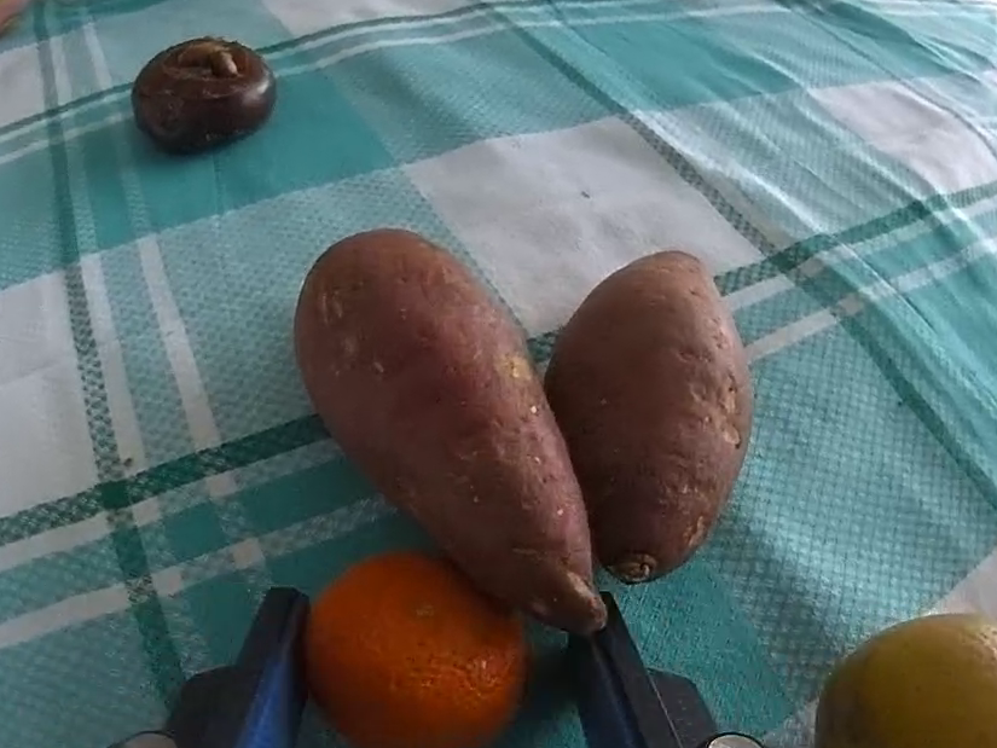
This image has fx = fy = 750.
Where would the yellowish citrus fruit seen at x=951, y=735 land, bottom or top, once the image is given a quarter-turn counterclockwise? Return JSON.
Answer: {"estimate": "top"}
Scanning the image column by column from right to left, which do you reach first, the orange seen at x=415, y=656 or the yellowish citrus fruit seen at x=951, y=735? Return JSON.
Answer: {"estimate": "the yellowish citrus fruit"}
